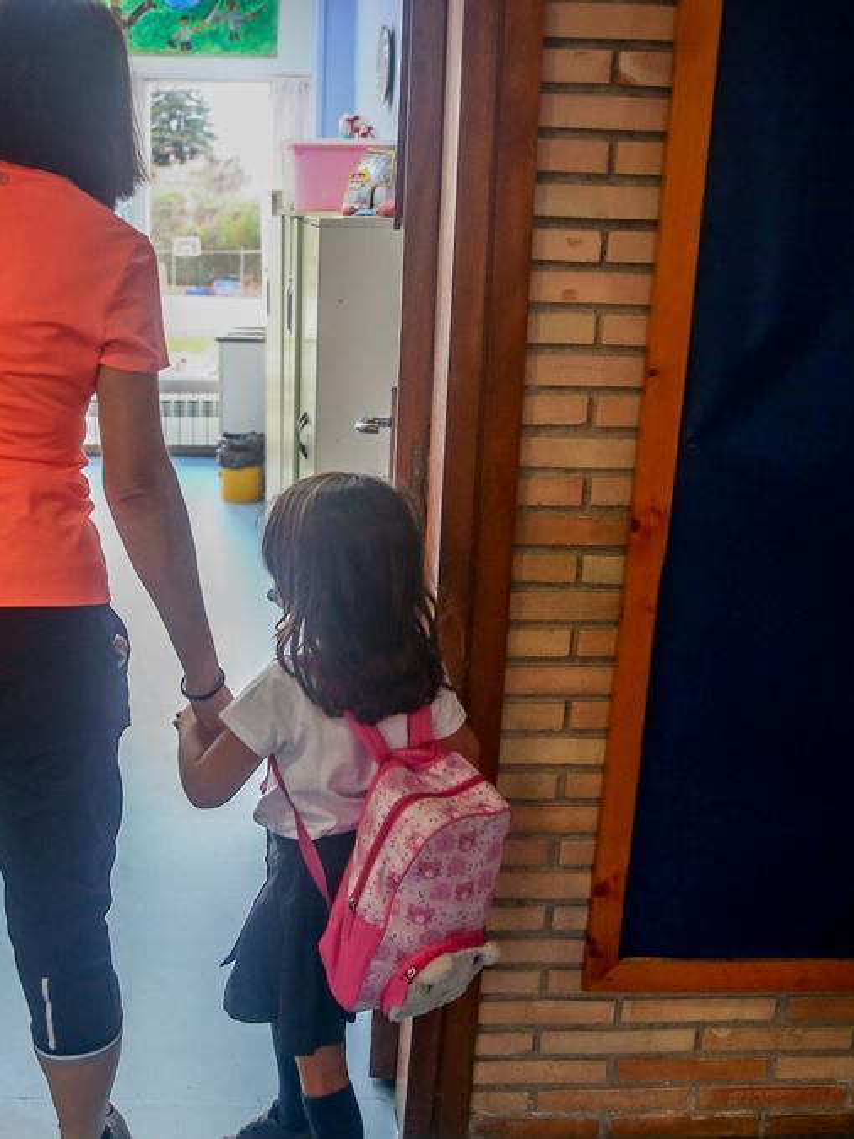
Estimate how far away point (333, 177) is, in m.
4.30
